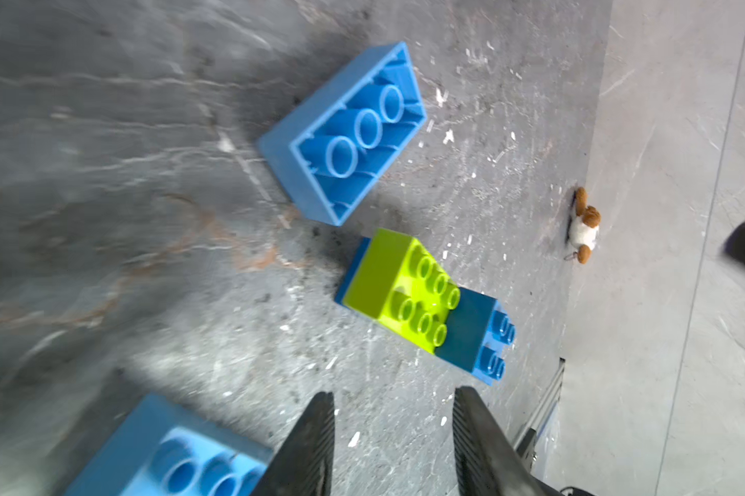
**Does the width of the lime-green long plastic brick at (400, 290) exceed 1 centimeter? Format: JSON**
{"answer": true}

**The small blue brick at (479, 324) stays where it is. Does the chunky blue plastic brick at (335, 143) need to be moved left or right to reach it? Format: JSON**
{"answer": "right"}

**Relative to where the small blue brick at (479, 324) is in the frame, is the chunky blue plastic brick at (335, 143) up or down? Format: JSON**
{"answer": "up"}

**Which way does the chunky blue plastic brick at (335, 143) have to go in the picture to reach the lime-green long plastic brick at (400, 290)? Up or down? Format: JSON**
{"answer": "down"}

